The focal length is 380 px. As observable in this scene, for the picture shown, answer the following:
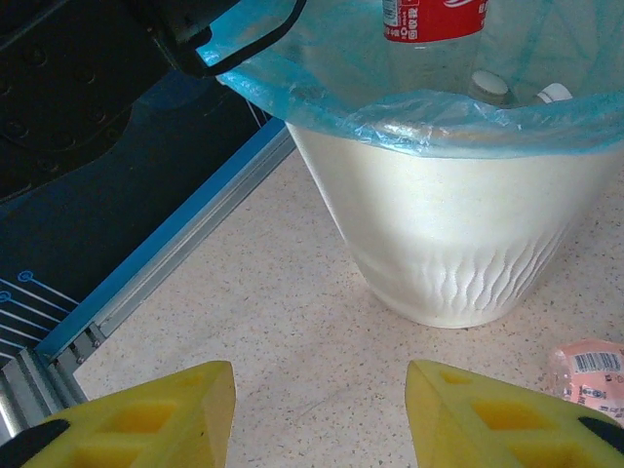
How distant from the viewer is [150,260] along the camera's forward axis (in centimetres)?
62.3

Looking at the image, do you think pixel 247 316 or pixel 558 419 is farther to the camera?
pixel 247 316

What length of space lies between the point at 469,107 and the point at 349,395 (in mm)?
340

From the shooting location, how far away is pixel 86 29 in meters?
0.122

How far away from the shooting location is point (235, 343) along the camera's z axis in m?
0.480

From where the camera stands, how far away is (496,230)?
0.232 metres

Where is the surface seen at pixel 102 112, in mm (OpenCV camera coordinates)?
(-76, -45, 137)

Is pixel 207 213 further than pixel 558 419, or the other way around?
pixel 207 213

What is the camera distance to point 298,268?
1.688 ft

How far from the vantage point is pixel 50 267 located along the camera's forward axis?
54.0 centimetres

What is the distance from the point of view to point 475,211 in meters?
0.213

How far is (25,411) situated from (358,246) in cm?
50.9

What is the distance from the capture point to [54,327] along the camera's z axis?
0.586 metres

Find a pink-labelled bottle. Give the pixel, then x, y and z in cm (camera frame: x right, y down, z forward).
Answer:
[590, 370], at (22.8, 11.0, 31.1)

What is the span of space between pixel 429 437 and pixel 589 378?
31.8cm

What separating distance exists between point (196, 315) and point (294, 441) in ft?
0.696

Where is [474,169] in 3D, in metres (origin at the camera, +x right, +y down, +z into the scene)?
(0.075, -0.032, 0.177)

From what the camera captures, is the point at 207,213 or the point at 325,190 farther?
the point at 207,213
